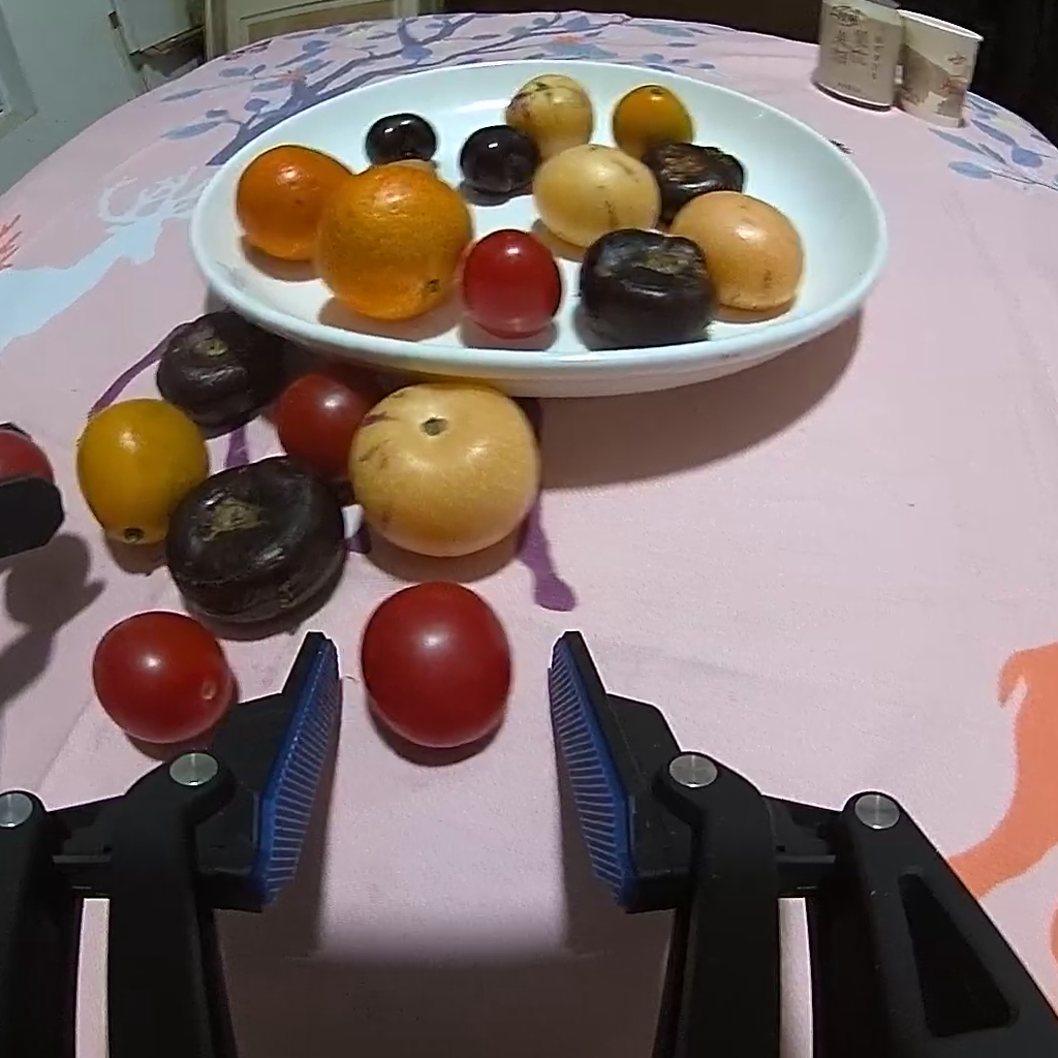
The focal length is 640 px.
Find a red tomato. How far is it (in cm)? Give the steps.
Location: (434, 645)
Edges: (435, 582), (435, 747)
Size in the image = 747 − 582 = 165 px
True size ≈ 3.1 cm
Depth = focal length × true size ÷ size in the image = 640 × 3.1 ÷ 165 = 12.0 cm
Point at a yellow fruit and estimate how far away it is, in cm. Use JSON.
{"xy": [142, 454], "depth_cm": 14.2}
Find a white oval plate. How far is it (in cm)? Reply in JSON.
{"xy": [796, 169], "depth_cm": 21.3}
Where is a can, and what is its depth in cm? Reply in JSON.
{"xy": [859, 39], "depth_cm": 29.2}
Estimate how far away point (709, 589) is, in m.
0.135
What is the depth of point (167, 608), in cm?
14.8
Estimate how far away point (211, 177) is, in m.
0.317
